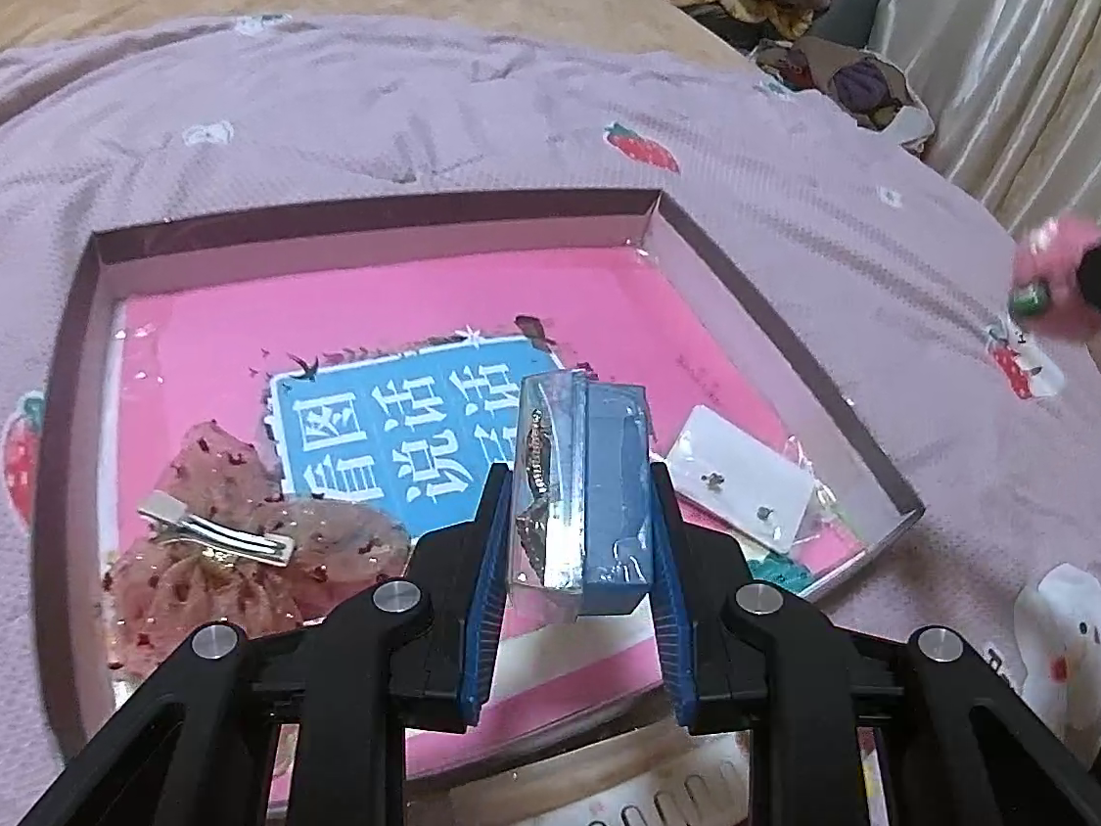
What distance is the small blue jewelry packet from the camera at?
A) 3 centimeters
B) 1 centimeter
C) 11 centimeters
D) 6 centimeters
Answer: C
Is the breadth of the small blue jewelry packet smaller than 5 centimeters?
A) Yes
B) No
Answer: A
